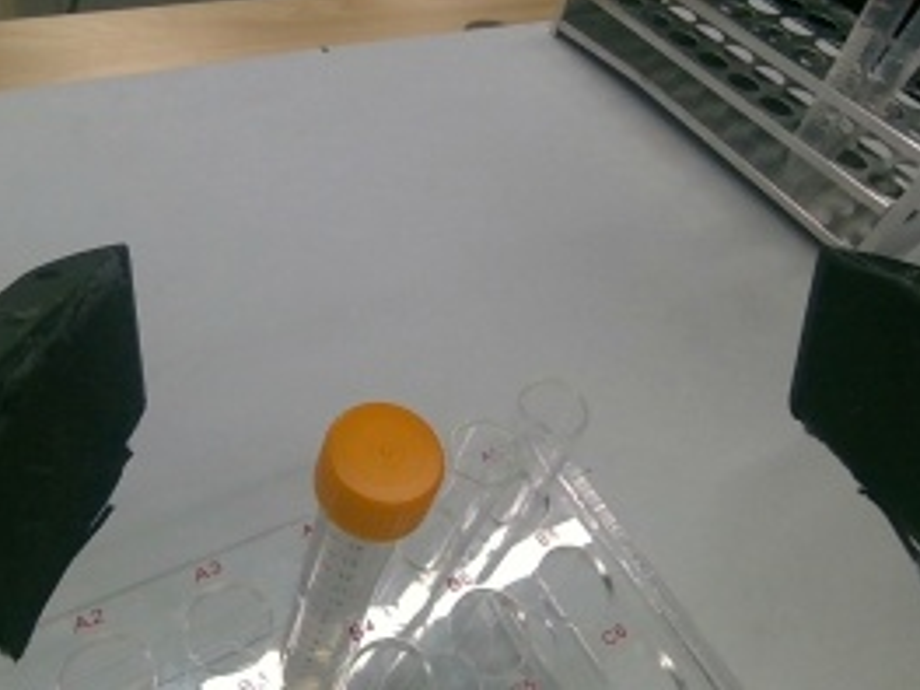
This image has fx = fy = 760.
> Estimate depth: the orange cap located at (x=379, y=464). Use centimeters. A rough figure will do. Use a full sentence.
The z-distance from the camera to the orange cap located at (x=379, y=464) is 12 cm.
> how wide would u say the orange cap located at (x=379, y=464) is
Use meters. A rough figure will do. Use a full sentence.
The orange cap located at (x=379, y=464) is roughly 0.02 m across.
